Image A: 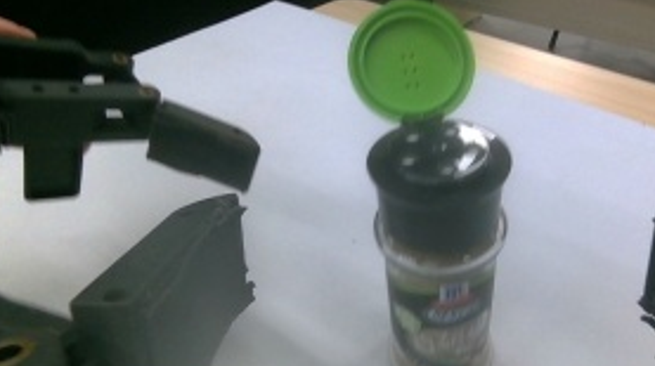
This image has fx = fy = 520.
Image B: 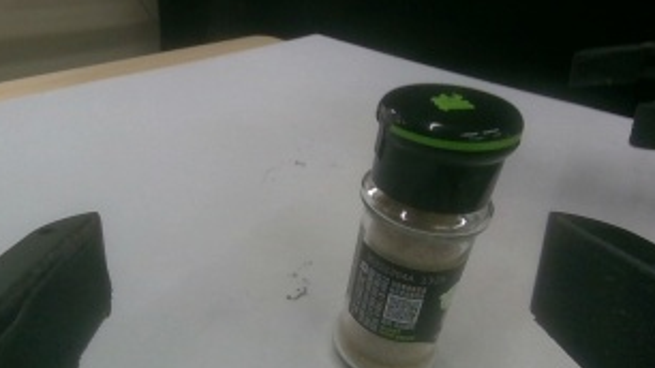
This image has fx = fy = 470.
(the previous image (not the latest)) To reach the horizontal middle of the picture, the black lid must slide left.
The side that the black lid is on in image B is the right.
